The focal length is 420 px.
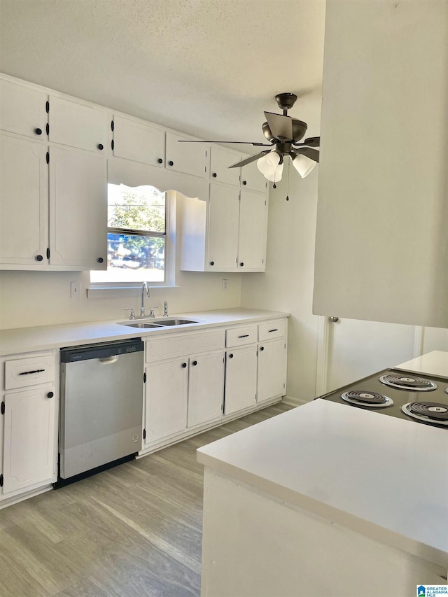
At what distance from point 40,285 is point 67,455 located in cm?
119

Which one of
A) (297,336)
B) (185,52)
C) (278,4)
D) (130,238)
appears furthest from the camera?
(297,336)

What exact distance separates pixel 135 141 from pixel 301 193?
71.0 inches

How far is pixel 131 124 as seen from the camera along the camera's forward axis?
3.14 metres

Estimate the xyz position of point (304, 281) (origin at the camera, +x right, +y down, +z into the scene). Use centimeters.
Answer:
(82, -17, 426)

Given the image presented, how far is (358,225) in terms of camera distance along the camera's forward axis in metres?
0.88

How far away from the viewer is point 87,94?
278 centimetres

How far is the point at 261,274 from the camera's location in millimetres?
4605

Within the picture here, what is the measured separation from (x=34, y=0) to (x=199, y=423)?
290cm

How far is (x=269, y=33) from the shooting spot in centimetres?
200

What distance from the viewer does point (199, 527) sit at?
7.40 ft

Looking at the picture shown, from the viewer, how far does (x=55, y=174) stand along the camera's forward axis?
2764 millimetres

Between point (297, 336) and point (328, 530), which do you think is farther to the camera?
point (297, 336)

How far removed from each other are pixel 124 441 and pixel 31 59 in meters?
2.40

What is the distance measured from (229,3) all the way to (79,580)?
2.59 metres

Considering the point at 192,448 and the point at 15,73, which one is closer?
the point at 15,73

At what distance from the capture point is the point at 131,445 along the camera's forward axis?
2924 millimetres

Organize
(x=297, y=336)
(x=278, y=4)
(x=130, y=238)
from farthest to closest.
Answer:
(x=297, y=336) → (x=130, y=238) → (x=278, y=4)

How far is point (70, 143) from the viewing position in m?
2.82

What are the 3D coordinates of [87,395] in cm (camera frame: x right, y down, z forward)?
(-85, 61, 263)

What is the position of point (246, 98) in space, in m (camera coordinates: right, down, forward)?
(0.15, -1.32, 2.76)

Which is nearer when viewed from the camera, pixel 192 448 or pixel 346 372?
pixel 192 448

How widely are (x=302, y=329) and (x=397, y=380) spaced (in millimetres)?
2328
